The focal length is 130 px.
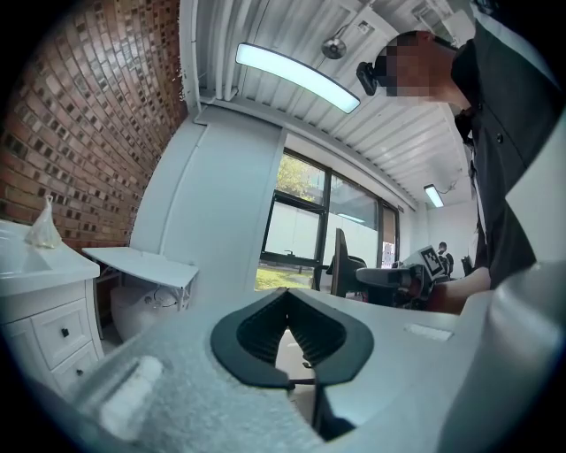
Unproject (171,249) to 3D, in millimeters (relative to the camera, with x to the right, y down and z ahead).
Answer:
(-1091, 257, 1034)

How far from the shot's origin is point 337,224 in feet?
7.30

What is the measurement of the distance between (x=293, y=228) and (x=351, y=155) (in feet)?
5.20

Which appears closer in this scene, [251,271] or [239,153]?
[251,271]

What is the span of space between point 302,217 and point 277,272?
880 millimetres

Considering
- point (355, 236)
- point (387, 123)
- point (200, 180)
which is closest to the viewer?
point (200, 180)

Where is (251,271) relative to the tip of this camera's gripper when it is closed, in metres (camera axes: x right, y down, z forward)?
(-0.352, 0.441, 1.169)

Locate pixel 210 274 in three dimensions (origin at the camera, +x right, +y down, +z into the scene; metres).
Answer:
(-0.718, 0.505, 1.139)

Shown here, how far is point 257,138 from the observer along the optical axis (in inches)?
60.59

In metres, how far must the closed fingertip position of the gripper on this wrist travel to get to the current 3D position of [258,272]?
1.67

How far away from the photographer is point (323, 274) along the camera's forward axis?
6.037 feet

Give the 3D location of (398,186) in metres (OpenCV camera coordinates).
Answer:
(2.657, -0.849, 2.566)

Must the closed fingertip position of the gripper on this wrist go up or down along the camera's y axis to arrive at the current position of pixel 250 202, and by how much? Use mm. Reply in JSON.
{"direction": "up", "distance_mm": 267}

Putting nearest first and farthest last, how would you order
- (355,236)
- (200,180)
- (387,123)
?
(200,180) < (387,123) < (355,236)

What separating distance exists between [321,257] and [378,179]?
1.97 metres

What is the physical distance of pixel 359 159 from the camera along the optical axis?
2.07 metres

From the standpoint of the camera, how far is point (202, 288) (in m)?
1.09

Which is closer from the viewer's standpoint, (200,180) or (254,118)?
(200,180)

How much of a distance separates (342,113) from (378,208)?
227.6 cm

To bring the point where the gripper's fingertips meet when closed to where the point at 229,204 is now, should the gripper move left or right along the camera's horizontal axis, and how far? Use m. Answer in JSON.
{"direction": "left", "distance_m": 0.586}

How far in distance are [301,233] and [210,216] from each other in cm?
122.5

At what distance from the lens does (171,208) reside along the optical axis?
1.06 metres

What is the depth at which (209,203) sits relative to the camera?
1.23 meters

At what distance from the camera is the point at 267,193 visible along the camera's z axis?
1.46 meters

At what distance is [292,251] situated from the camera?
1.84m

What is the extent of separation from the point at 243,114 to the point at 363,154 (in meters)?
2.08
